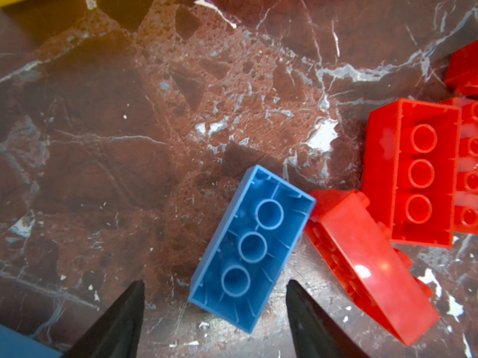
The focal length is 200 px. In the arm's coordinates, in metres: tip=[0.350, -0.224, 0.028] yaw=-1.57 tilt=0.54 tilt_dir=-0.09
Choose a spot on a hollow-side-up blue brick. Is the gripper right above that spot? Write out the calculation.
Hollow-side-up blue brick: pixel (252, 248)
Where the gripper would land: (214, 291)
Error right in the picture: about 0.018 m
Error up in the picture: about 0.019 m
Picture right, in the arm's axes = (cos(yaw), sin(yaw)) = (cos(-1.57), sin(-1.57)) = (0.001, -1.000)
Picture up, in the arm's axes = (-sin(yaw), cos(yaw)) = (1.000, 0.001)
Move = error right * picture right + error up * picture up = 0.018 * (0.001, -1.000) + 0.019 * (1.000, 0.001) = (0.019, -0.018) m
Target = tip + move = (0.350, -0.224) + (0.019, -0.018) = (0.369, -0.242) m
Length of the move = sqrt(0.019^2 + (-0.018)^2) = 0.026 m
Lined up (within 0.02 m)? 0.026 >= 0.02, so no
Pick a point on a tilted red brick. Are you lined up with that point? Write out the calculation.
Tilted red brick: pixel (364, 264)
Where the gripper would land: (214, 291)
Error right in the picture: about 0.062 m
Error up in the picture: about 0.015 m
Picture right, in the arm's axes = (cos(yaw), sin(yaw)) = (cos(-1.57), sin(-1.57)) = (0.001, -1.000)
Picture up, in the arm's axes = (-sin(yaw), cos(yaw)) = (1.000, 0.001)
Move = error right * picture right + error up * picture up = 0.062 * (0.001, -1.000) + 0.015 * (1.000, 0.001) = (0.015, -0.062) m
Target = tip + move = (0.350, -0.224) + (0.015, -0.062) = (0.365, -0.286) m
Length of the move = sqrt(0.015^2 + (-0.062)^2) = 0.064 m
Lined up (within 0.02 m)? 0.064 >= 0.02, so no
